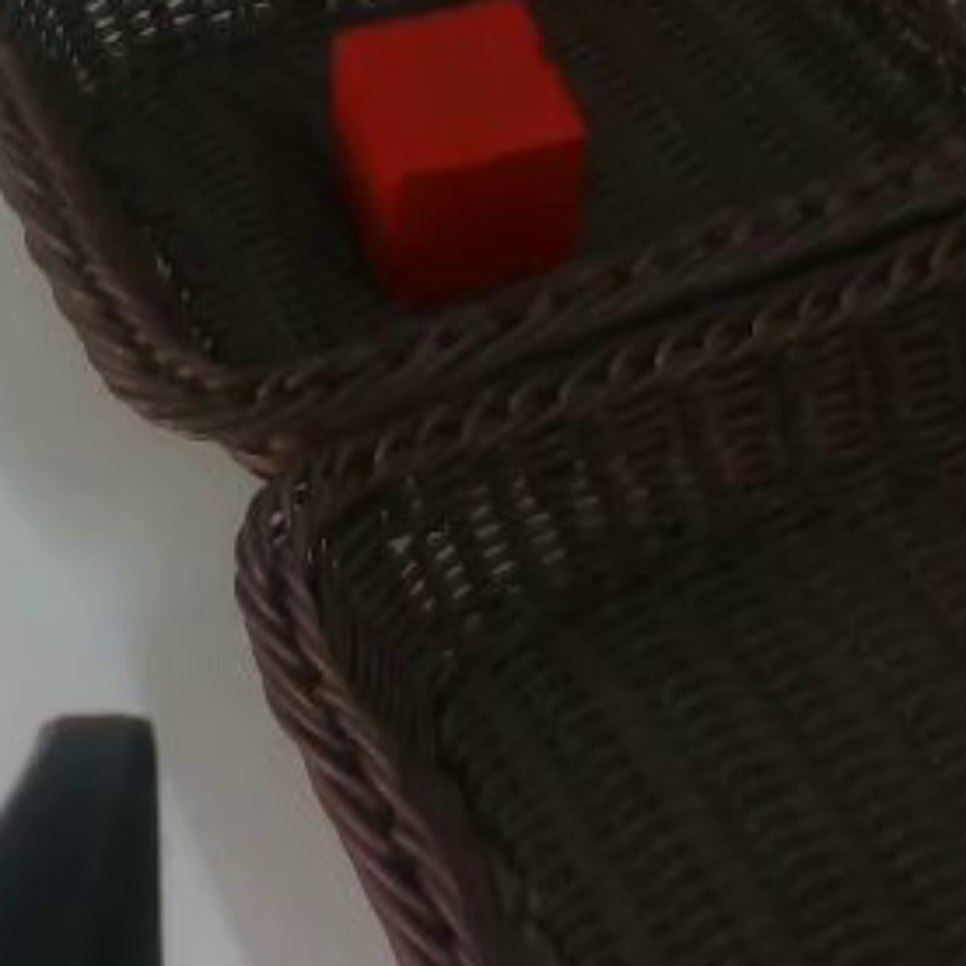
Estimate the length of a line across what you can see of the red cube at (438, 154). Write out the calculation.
Real size ~ 5.7 cm
Edges: (349, 175), (584, 120)
Size in the image = sqrt((584 - 349)**2 + (175 - 120)**2) = 241 px
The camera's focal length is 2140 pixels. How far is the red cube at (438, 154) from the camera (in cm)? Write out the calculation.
Depth = focal length * real size / size in the image = 2140 * 5.7 / 241 = 50.6 cm
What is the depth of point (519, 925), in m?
0.088
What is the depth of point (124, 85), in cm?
59.2
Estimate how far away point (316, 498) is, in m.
0.451
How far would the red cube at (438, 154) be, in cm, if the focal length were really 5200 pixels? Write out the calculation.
Depth = focal length * real size / size in the image = 5200 * 5.7 / 241 = 123.0 cm
